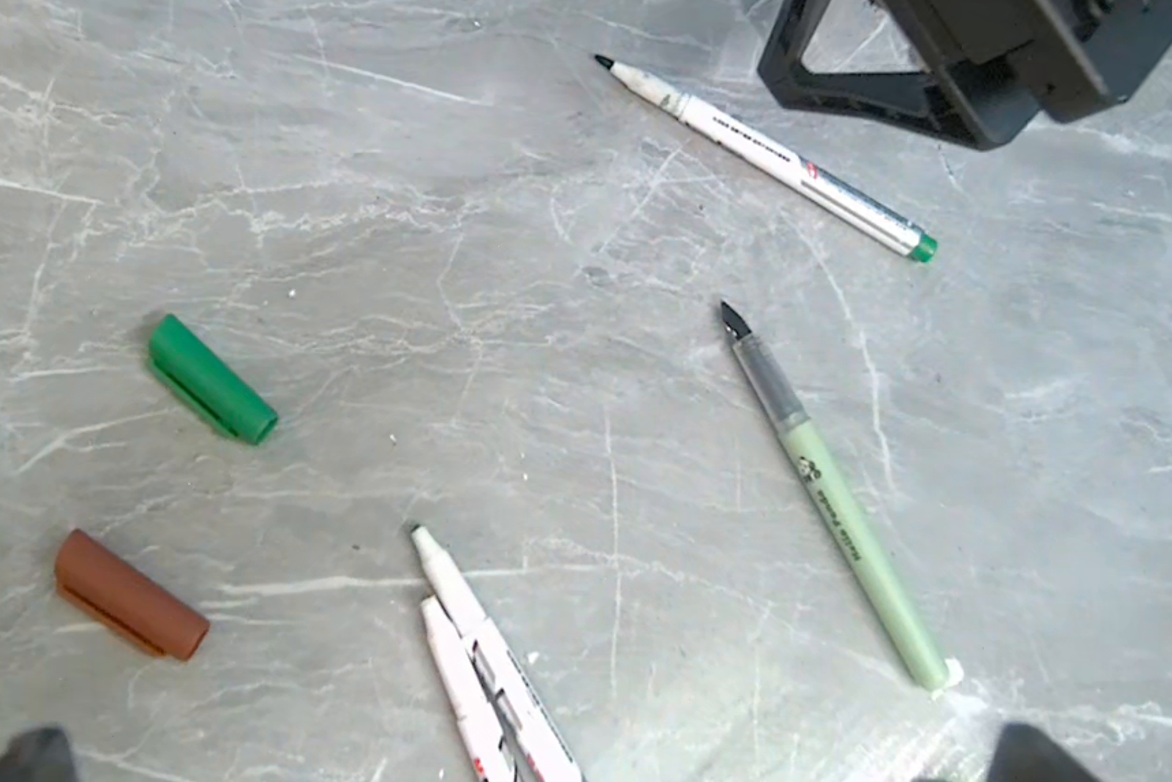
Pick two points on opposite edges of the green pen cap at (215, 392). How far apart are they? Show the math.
True size ≈ 4.2 cm
Edges: (153, 333), (263, 438)
Size in the image = sqrt((263 - 153)^2 + (438 - 333)^2) = 152 px
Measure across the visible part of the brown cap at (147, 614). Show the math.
True size ≈ 4.1 cm
Edges: (59, 553), (196, 648)
Size in the image = sqrt((196 - 59)^2 + (648 - 553)^2) = 167 px
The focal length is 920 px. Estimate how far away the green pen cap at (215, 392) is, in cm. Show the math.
Distance = focal length * true size / size in the image = 920 * 4.2 / 152 = 25.4 cm
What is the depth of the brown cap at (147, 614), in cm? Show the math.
Distance = focal length * true size / size in the image = 920 * 4.1 / 167 = 22.6 cm
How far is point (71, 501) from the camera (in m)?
0.249
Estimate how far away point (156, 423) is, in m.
0.260
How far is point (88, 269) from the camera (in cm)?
27.2
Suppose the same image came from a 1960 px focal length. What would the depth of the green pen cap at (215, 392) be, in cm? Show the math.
Distance = focal length * true size / size in the image = 1960 * 4.2 / 152 = 54.2 cm
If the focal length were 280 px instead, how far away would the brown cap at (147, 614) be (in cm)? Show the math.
Distance = focal length * true size / size in the image = 280 * 4.1 / 167 = 6.9 cm
